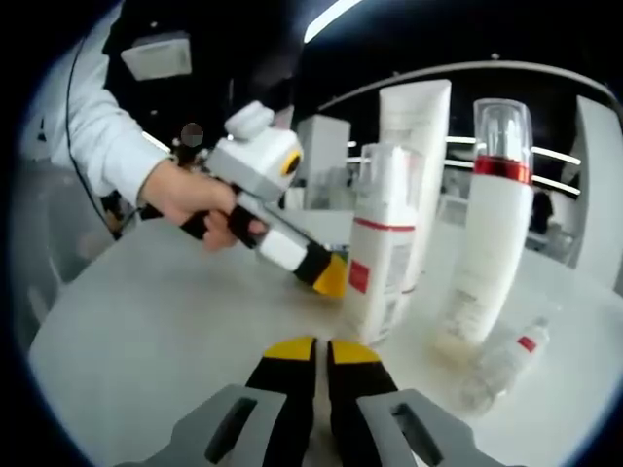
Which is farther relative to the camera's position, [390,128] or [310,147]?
[310,147]

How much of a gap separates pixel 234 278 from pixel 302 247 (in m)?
0.095

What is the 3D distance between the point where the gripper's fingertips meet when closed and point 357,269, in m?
0.045

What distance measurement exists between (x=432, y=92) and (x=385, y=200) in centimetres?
8.5

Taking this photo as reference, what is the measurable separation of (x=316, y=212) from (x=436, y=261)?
455 mm

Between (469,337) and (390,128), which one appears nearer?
(469,337)

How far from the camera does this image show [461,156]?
11.128ft

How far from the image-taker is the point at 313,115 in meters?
4.049

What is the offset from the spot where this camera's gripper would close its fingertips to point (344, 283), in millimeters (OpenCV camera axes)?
(4, -25, 27)

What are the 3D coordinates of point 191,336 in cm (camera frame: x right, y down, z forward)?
(-8.9, 6.2, 10.8)

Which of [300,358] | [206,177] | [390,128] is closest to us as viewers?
[300,358]

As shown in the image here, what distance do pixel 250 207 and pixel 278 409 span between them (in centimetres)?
13.2

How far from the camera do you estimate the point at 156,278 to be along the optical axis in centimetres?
16.5

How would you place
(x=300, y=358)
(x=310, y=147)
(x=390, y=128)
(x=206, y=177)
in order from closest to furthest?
(x=300, y=358)
(x=390, y=128)
(x=206, y=177)
(x=310, y=147)

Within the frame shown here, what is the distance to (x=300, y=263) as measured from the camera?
0.503 ft

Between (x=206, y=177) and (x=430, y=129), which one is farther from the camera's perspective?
(x=206, y=177)

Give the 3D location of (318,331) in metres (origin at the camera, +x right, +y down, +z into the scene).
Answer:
(-0.004, 0.062, 0.136)

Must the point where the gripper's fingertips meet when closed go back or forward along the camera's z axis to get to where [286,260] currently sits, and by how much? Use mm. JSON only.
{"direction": "forward", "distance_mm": 19}

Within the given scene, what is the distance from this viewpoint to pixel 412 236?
10.1cm

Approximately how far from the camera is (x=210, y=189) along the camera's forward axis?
0.478ft

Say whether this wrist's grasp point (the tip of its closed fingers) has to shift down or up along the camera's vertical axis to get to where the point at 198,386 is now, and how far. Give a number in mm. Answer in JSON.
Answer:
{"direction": "down", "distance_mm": 20}

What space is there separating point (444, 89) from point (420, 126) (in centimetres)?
3.3

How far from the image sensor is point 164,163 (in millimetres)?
133

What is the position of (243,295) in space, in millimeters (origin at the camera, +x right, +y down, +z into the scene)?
(-71, 46, 170)

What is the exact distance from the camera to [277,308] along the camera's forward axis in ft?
0.516

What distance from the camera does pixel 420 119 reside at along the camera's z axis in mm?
105

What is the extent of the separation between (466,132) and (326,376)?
4.815 meters
